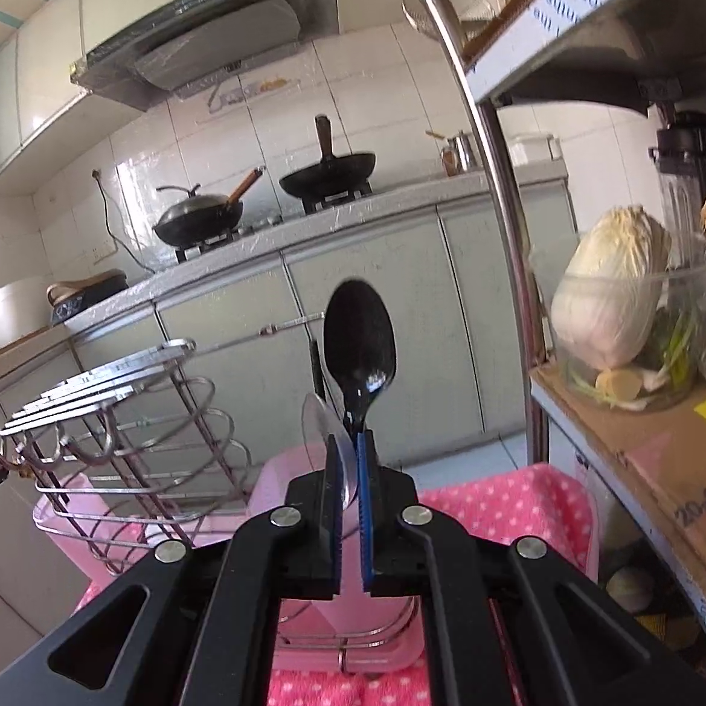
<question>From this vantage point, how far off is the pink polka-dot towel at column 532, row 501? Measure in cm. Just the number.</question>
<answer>27.0</answer>
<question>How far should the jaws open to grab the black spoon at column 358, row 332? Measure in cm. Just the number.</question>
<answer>3.0</answer>
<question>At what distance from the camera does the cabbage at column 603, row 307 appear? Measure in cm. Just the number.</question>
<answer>28.4</answer>
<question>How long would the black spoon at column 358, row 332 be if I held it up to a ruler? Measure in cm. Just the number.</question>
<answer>5.6</answer>
